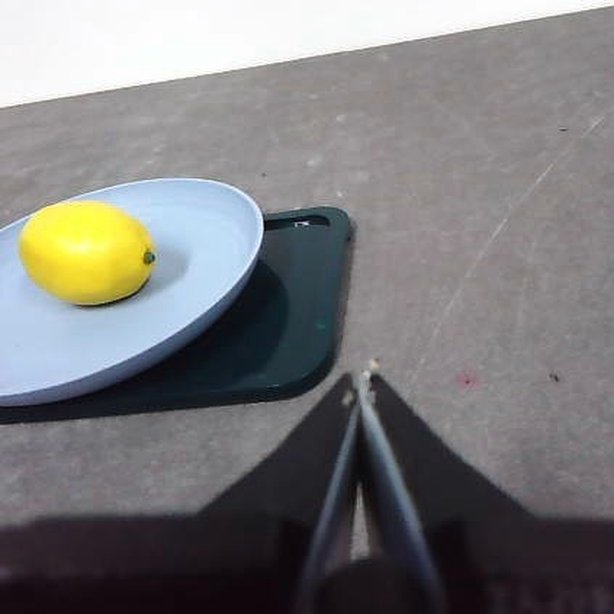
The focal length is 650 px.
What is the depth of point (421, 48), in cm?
69.2
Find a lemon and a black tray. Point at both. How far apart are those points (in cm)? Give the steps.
Lemon: pixel (84, 251), depth: about 33.9 cm
Black tray: pixel (269, 349), depth: about 32.2 cm
Gap in the image plane: about 10.8 cm
Depth gap = 33.9 - 32.2 = 1.7 cm
Distance = sqrt(gap in the image plane^2 + depth gap^2) = sqrt(10.8^2 + 1.7^2) = 10.9 cm
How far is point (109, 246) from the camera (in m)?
0.343
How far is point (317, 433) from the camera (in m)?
0.101
